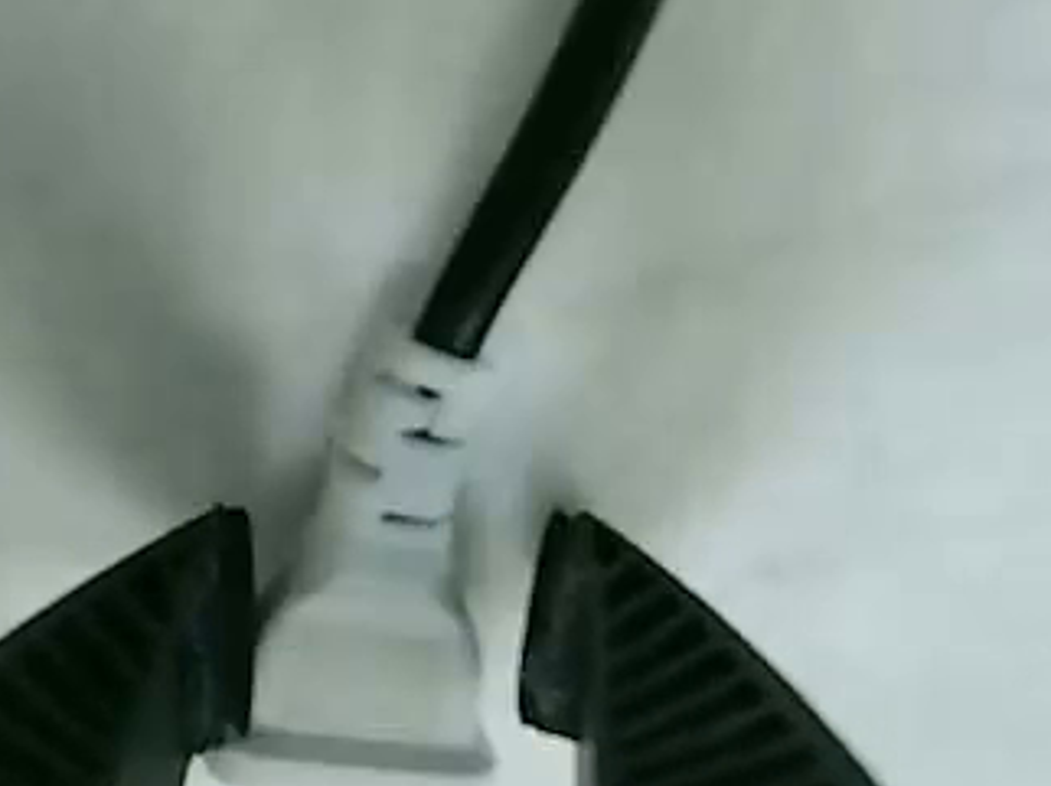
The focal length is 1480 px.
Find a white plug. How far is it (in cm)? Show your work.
Position in the image: (370, 660)
Opposite edges: (278, 604), (478, 683)
Size in the image = sqrt((478 - 278)**2 + (683 - 604)**2) = 215 px
Physical size ~ 1.8 cm
Depth = focal length * physical size / size in the image = 1480 * 1.8 / 215 = 12.4 cm
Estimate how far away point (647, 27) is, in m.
0.10
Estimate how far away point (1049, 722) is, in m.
0.13
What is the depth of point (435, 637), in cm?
12.3
